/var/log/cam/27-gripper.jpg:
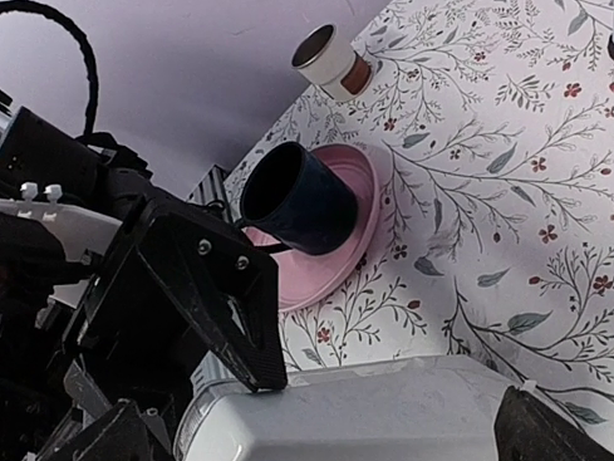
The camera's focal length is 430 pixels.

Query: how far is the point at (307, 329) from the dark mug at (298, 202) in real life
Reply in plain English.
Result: ~125 mm
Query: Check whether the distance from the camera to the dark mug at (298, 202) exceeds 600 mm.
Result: nope
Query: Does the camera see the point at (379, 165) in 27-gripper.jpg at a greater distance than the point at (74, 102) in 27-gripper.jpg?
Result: nope
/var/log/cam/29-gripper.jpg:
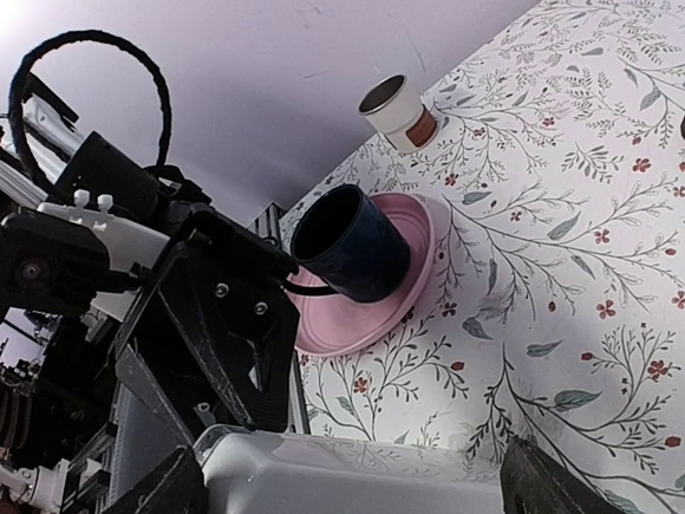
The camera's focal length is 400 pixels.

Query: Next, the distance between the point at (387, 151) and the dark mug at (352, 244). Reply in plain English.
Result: About 260 mm, straight-line.
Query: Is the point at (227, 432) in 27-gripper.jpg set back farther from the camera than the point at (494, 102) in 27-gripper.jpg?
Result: nope
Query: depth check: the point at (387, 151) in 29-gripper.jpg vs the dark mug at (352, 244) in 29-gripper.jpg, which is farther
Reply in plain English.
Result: Looks like the point at (387, 151) in 29-gripper.jpg.
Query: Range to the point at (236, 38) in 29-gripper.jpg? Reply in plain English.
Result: Depth: 560 mm.
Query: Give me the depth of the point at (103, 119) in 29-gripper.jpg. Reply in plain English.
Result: Around 579 mm.
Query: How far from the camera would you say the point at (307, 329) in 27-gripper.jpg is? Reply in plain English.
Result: Looks like 406 mm.
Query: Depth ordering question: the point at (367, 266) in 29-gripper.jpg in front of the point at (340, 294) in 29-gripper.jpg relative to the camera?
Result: yep
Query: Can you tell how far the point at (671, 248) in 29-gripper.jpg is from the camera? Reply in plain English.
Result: Roughly 215 mm from the viewpoint.
